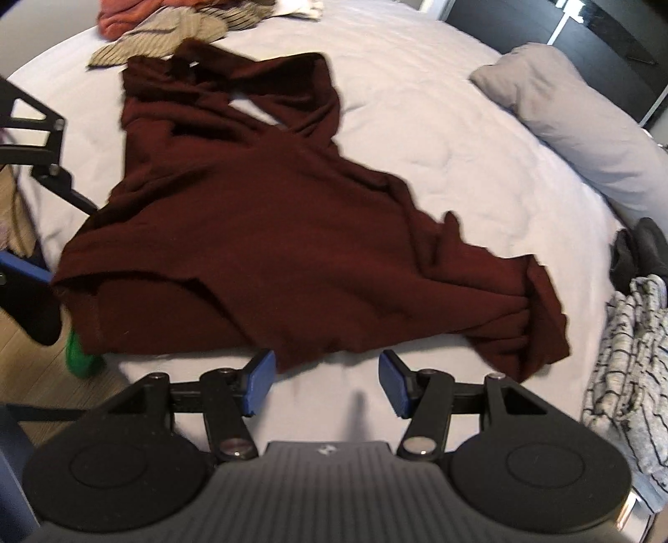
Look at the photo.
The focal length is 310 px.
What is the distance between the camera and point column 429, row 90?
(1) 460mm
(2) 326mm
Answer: 1
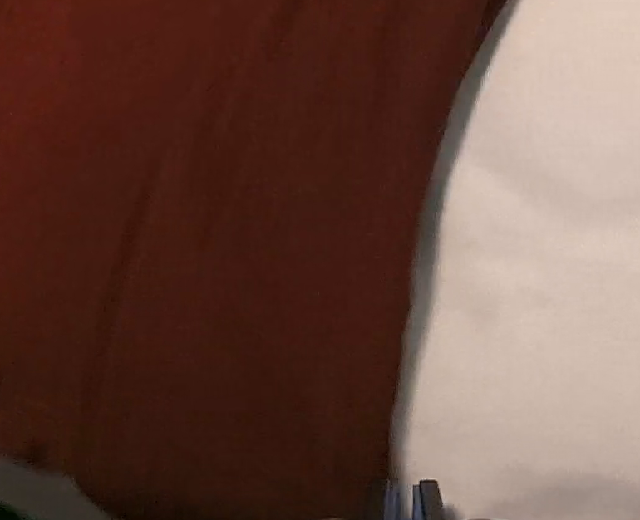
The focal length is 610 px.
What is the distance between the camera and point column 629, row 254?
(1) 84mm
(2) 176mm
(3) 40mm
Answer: 2
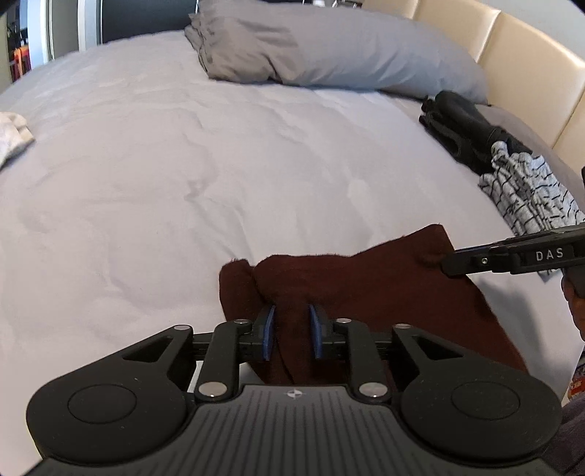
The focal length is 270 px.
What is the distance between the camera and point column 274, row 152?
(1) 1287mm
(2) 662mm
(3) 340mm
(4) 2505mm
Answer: 3
